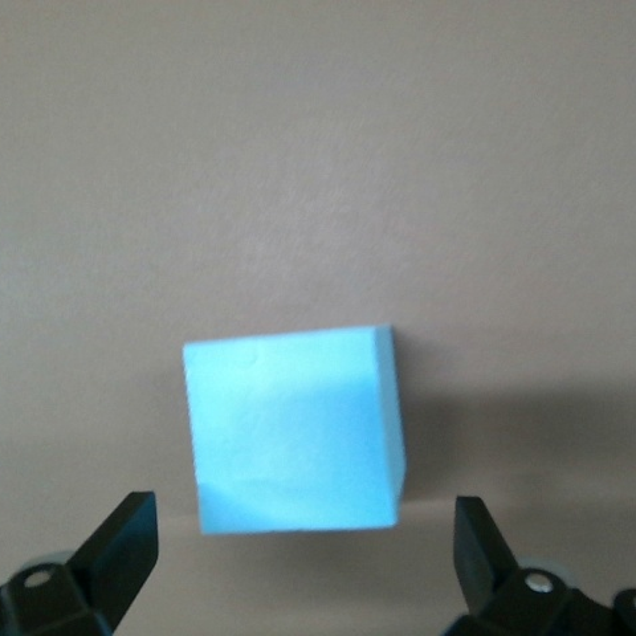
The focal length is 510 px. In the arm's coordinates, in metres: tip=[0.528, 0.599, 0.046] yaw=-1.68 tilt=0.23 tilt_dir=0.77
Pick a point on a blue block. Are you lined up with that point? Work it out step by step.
Blue block: at (294, 432)
Spot straight below the gripper: (310, 506)
Gap right in the picture ≈ 0.000 m
Gap up in the picture ≈ 0.027 m
Picture right, in the arm's axes = (cos(yaw), sin(yaw)) = (cos(-1.68), sin(-1.68)) = (-0.109, -0.994)
Picture up, in the arm's axes = (-sin(yaw), cos(yaw)) = (0.994, -0.109)
Move = gap right × picture right + gap up × picture up = 0.000 × (-0.109, -0.994) + 0.027 × (0.994, -0.109) = (0.027, -0.003) m
Goal = tip + move = (0.528, 0.599) + (0.027, -0.003) = (0.555, 0.596) m
Length of the move = √(0.027² + (-0.003)²) = 0.027 m
Lined up (within 0.02 m)? 0.027 ≥ 0.02, so no
